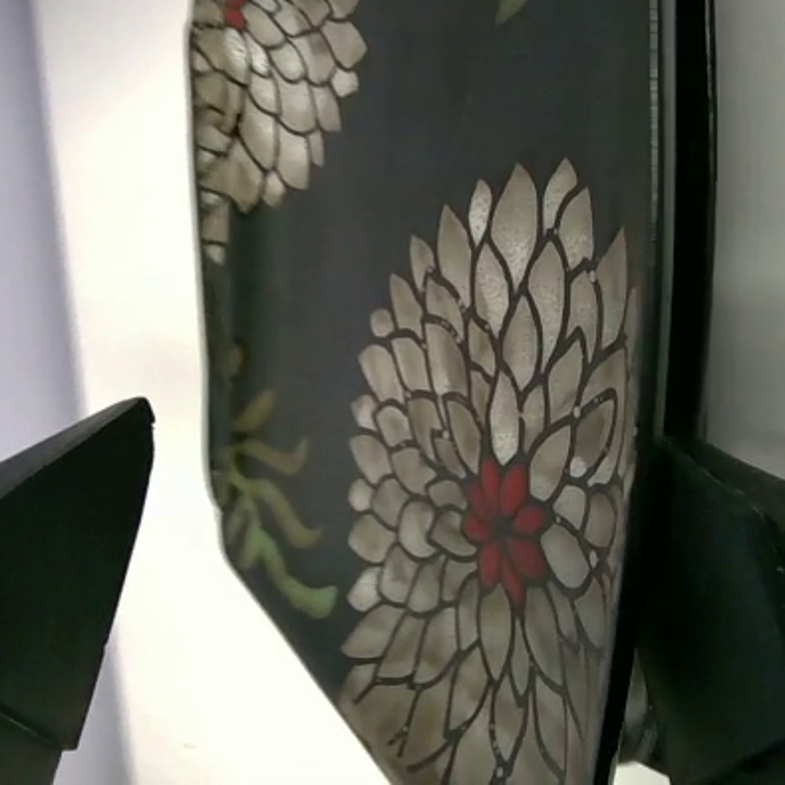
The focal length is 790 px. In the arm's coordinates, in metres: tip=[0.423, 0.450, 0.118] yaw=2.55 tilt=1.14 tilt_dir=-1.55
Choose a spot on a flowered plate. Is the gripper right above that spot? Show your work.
Flowered plate: pixel (495, 388)
Where the gripper would land: (487, 399)
Offset right in the picture ≈ 0.002 m
Offset up in the picture ≈ 0.002 m
Picture right, in the arm's axes = (cos(yaw), sin(yaw)) = (cos(2.55), sin(2.55)) = (-0.830, 0.558)
Picture up, in the arm's axes = (-sin(yaw), cos(yaw)) = (-0.558, -0.830)
Move = offset right × picture right + offset up × picture up = 0.002 × (-0.830, 0.558) + 0.002 × (-0.558, -0.830) = (-0.003, -0.001) m
New position = tip + move = (0.423, 0.450) + (-0.003, -0.001) = (0.420, 0.449) m
Length of the move = √((-0.003)² + (-0.001)²) = 0.003 m
Lined up (within 0.02 m)? 0.003 < 0.02, so yes
